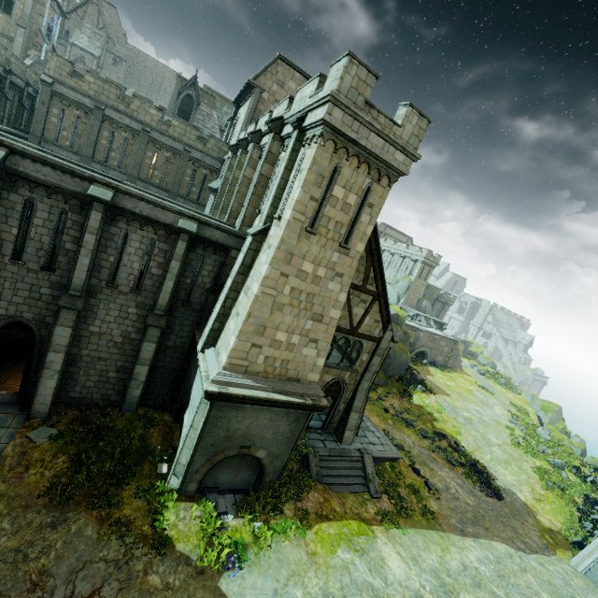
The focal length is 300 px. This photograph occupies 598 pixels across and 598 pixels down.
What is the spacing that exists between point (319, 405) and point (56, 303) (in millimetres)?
11286

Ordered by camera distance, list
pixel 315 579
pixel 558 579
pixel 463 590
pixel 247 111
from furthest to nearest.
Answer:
pixel 247 111 → pixel 558 579 → pixel 463 590 → pixel 315 579

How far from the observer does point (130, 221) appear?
41.0 ft

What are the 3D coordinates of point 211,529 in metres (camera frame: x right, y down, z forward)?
(-3.15, 8.31, 10.79)

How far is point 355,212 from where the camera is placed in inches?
449

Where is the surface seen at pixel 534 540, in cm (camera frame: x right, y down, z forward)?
(1439, 1473, 1823)

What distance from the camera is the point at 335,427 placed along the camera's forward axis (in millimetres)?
18219

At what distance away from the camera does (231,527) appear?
11594 mm

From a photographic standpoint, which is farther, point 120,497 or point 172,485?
point 172,485

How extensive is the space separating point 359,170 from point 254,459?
12601mm

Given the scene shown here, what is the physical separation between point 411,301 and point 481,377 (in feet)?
57.4

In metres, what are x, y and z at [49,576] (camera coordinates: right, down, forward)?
(-6.92, 7.73, 8.31)

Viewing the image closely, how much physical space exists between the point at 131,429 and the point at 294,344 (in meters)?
8.25

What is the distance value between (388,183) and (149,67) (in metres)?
80.9

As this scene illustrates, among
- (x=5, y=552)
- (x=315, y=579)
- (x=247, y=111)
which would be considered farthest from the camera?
(x=247, y=111)

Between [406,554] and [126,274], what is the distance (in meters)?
17.8

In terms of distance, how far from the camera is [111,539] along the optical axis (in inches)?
370

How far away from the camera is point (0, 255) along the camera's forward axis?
37.1 feet

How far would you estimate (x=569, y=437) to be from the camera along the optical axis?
4438 centimetres

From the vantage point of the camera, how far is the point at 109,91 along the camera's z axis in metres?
22.4

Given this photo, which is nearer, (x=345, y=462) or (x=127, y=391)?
(x=127, y=391)

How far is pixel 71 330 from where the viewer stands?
12.3m

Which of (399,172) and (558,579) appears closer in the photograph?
(399,172)
